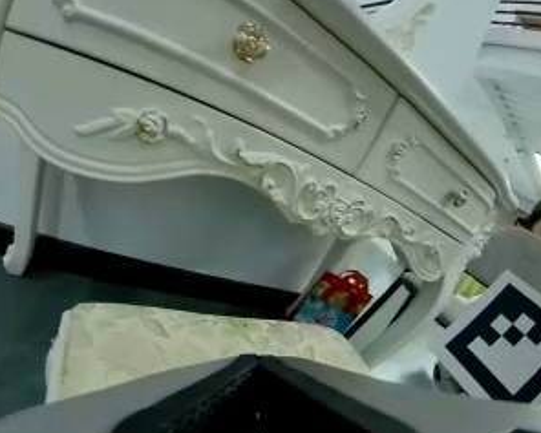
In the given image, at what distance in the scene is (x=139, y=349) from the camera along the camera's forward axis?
0.187 m

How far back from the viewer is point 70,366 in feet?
0.509

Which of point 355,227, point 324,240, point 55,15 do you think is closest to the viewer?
point 55,15

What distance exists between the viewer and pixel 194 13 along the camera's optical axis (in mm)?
183

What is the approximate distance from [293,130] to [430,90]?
188 millimetres

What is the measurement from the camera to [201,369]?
8.9 centimetres

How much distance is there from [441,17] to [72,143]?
1023 millimetres

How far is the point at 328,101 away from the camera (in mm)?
282

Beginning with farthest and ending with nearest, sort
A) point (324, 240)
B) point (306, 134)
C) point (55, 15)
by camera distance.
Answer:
point (324, 240) → point (306, 134) → point (55, 15)

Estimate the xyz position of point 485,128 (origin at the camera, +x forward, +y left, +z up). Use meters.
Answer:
(3.689, -3.413, 1.398)

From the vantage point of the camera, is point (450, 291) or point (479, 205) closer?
point (479, 205)

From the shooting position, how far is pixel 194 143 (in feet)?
0.786

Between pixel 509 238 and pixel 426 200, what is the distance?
81.7cm

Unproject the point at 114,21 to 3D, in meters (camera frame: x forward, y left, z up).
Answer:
(0.160, 0.113, 0.145)

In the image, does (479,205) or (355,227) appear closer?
(355,227)

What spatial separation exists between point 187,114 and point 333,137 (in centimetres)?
16.7

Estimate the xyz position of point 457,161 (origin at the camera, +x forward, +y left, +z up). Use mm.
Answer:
(394, -300, 88)

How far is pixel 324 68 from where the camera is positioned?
26.0cm

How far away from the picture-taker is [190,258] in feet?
2.716

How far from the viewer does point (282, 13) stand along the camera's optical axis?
0.214 m

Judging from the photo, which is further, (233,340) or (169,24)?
(233,340)

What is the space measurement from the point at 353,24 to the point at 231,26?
122 millimetres

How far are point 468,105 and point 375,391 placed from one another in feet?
15.802
